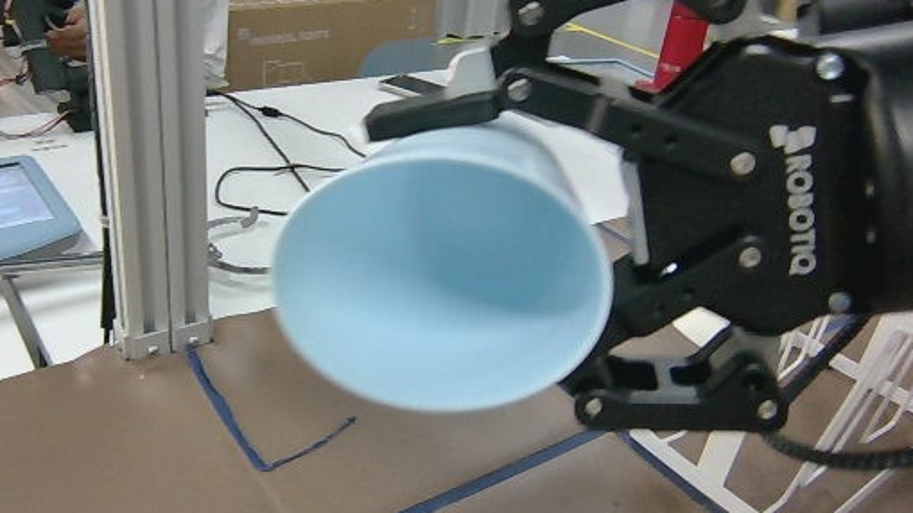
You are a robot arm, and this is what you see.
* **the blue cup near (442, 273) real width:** 8.1 centimetres
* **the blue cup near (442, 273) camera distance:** 23.5 centimetres
